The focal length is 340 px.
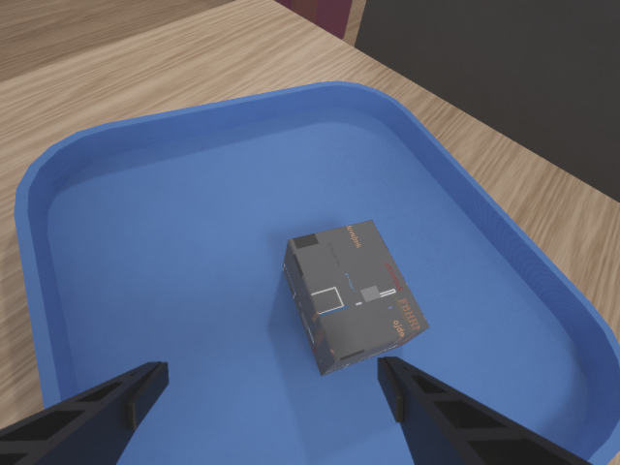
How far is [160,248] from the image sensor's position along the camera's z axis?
0.636 feet

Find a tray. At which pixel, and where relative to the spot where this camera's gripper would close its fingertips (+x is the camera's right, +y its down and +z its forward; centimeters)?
[222, 307], offset (-3.4, -0.7, 6.5)

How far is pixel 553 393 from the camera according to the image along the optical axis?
18.4 centimetres

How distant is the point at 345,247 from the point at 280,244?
0.162 feet

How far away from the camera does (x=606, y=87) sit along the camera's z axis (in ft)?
1.506

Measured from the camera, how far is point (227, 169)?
0.233 metres

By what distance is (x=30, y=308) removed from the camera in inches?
5.78

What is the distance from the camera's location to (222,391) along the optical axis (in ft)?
0.524

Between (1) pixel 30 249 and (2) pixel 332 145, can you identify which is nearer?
(1) pixel 30 249

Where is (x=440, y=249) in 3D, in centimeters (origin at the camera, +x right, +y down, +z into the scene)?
(8.6, 1.1, 22.4)

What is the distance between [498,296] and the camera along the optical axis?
212 millimetres

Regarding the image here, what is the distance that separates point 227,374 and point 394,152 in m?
0.198

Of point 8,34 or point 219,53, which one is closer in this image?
point 219,53

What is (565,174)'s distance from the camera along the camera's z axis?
0.292 metres

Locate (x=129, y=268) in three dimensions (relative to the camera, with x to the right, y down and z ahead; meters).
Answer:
(-0.098, 0.020, 0.185)

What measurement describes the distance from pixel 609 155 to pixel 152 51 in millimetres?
615

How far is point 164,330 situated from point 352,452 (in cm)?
10.6

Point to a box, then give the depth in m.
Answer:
(350, 295), 0.159 m

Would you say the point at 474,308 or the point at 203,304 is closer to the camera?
the point at 203,304
